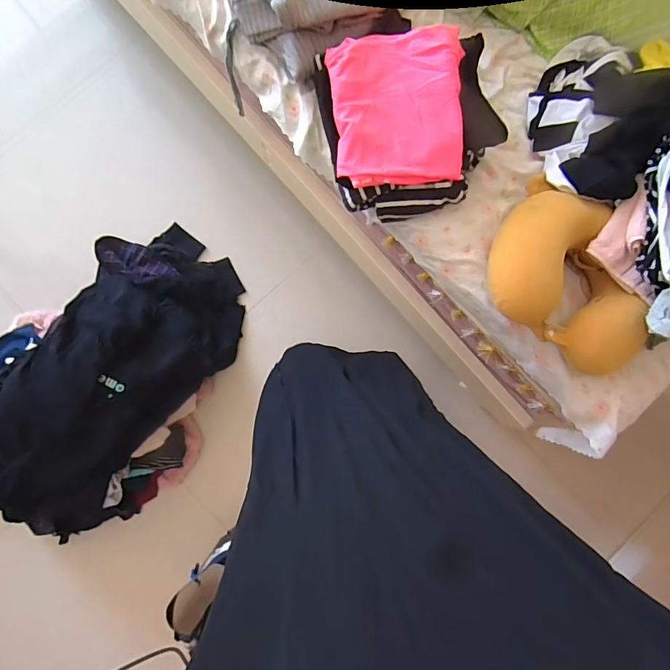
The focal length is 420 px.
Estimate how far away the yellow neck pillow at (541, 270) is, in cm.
65.6
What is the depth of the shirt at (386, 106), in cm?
61.9
